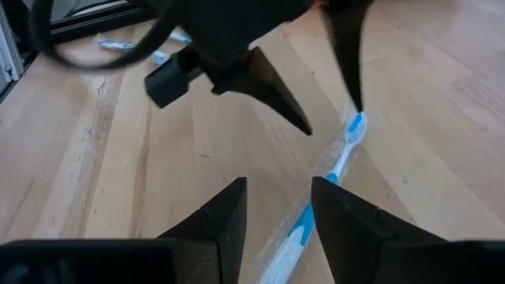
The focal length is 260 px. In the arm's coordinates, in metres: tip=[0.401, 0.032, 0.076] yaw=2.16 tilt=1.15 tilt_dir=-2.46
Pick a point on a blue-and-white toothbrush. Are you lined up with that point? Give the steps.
Blue-and-white toothbrush: pixel (281, 267)
Where the gripper would land if lowered straight down: (293, 251)
Gap right in the image: about -0.008 m
Gap up in the image: about -0.009 m
Image right, in the arm's axes = (cos(yaw), sin(yaw)) = (cos(2.16), sin(2.16)) = (-0.556, 0.831)
Image up, in the arm's axes = (-sin(yaw), cos(yaw)) = (-0.831, -0.556)
Move = gap right * image right + gap up * image up = -0.008 * (-0.556, 0.831) + (-0.009) * (-0.831, -0.556) = (0.012, -0.002) m
Target = tip + move = (0.401, 0.032) + (0.012, -0.002) = (0.413, 0.030) m
Distance to move = sqrt(0.012^2 + (-0.002)^2) = 0.012 m
Lined up (within 0.02 m)? 0.012 < 0.02, so yes
